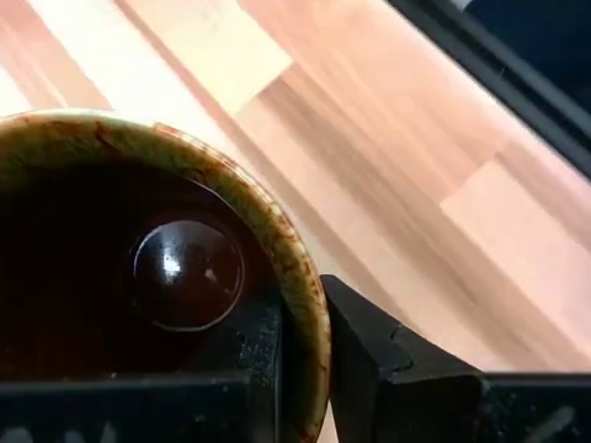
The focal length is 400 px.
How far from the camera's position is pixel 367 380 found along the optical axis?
7.0cm

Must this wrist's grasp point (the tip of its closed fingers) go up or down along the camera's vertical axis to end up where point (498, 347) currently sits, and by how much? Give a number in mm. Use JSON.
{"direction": "down", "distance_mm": 30}

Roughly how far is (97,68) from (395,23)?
0.151 m

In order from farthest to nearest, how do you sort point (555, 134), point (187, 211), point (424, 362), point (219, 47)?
point (219, 47) → point (555, 134) → point (187, 211) → point (424, 362)

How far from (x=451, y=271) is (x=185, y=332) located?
0.110 meters

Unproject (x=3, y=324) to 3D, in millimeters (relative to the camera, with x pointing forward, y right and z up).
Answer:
(105, -83, -29)

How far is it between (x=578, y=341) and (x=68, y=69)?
26.7 centimetres

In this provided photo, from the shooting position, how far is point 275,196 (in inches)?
7.10

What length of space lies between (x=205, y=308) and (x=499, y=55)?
0.522ft

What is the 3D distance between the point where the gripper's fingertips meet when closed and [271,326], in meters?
0.036

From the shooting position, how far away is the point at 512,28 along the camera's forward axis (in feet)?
0.574

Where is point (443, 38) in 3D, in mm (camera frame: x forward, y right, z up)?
(180, 65, 80)

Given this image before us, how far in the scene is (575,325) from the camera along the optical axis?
0.527 ft

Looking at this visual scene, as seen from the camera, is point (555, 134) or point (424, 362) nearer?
point (424, 362)

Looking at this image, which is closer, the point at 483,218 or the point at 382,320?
the point at 382,320

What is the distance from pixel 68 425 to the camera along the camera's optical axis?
0.034 metres

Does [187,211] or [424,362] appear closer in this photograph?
[424,362]

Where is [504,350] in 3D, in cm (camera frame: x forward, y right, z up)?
(16.2, 8.2, -5.1)

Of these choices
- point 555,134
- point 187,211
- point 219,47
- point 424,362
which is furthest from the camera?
point 219,47

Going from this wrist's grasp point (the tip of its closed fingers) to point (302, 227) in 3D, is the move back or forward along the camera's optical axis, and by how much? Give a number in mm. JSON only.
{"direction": "forward", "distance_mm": 68}

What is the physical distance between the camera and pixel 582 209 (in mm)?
165

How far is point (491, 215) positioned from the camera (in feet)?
0.555

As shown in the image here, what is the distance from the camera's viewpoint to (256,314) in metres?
0.080

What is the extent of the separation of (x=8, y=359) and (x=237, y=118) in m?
0.132

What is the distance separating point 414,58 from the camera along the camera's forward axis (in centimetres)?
18.2

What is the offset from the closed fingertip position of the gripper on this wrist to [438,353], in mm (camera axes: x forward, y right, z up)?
(-44, 22, -2)

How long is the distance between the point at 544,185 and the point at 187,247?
0.473 ft
